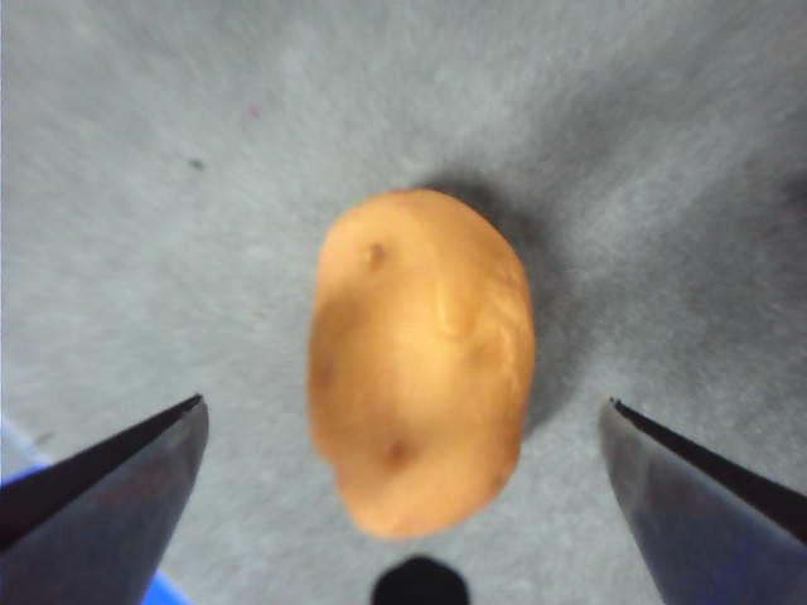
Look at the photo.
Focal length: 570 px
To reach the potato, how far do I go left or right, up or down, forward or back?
Right 0.2 cm, up 1.5 cm, back 0.1 cm

